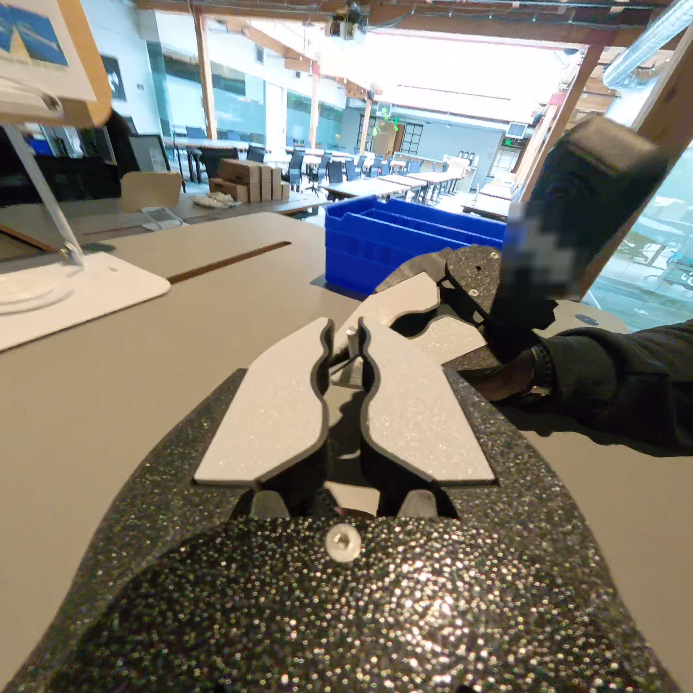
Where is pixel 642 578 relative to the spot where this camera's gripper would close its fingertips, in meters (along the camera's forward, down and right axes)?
(0.025, 0.144, 0.172)

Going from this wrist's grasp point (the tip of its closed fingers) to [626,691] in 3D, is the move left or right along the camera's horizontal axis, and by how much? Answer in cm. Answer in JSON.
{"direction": "right", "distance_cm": 3.6}

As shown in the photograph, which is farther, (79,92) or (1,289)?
(79,92)

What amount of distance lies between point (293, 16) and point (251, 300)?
720.4 centimetres

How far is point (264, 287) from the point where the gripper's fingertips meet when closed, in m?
0.278

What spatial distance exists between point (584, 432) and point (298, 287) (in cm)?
35.4

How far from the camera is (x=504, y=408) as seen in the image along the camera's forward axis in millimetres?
276

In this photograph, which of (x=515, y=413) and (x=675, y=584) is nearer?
(x=675, y=584)

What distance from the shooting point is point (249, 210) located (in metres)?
2.309

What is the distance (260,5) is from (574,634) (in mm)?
7772

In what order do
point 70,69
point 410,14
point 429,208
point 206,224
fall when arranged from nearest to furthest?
point 70,69 → point 429,208 → point 206,224 → point 410,14

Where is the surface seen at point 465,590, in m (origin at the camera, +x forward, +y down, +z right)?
(0.045, 0.038, 0.018)

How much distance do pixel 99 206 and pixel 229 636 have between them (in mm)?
2475

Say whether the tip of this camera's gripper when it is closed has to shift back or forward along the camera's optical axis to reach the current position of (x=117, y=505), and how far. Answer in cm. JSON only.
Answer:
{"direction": "back", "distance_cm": 8.5}

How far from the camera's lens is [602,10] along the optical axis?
3798 mm

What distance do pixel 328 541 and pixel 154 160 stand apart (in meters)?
2.837

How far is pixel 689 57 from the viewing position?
1020 mm

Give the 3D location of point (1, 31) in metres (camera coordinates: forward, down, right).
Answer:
(0.252, -0.273, -0.299)

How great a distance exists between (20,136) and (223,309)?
24.9 centimetres

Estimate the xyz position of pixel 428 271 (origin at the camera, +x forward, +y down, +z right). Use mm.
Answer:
(195, -50, 55)

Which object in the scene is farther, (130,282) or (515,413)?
(130,282)

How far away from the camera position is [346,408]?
0.239 metres

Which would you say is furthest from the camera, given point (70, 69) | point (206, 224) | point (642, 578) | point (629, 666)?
point (206, 224)

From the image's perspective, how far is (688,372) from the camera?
239 mm

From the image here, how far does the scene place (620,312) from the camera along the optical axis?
3062 mm

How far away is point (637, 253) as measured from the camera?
10.715 ft

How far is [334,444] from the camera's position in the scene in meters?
0.209
